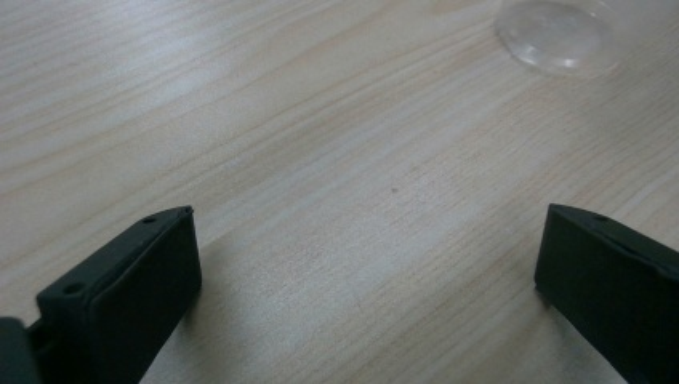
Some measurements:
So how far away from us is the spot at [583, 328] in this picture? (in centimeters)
7.3
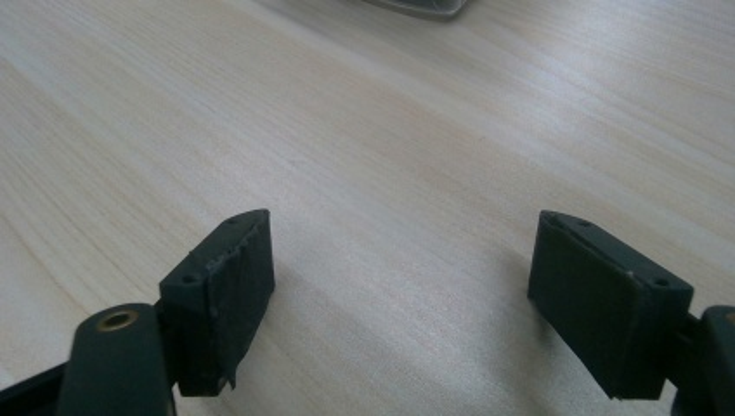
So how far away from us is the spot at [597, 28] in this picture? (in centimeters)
16.2
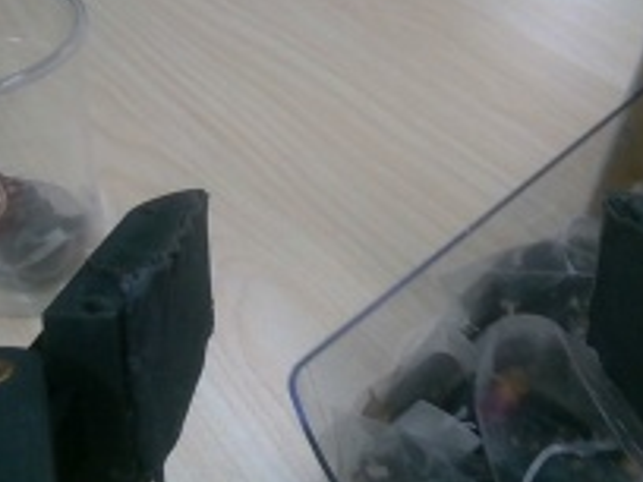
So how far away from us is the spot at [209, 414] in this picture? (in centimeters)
21.0
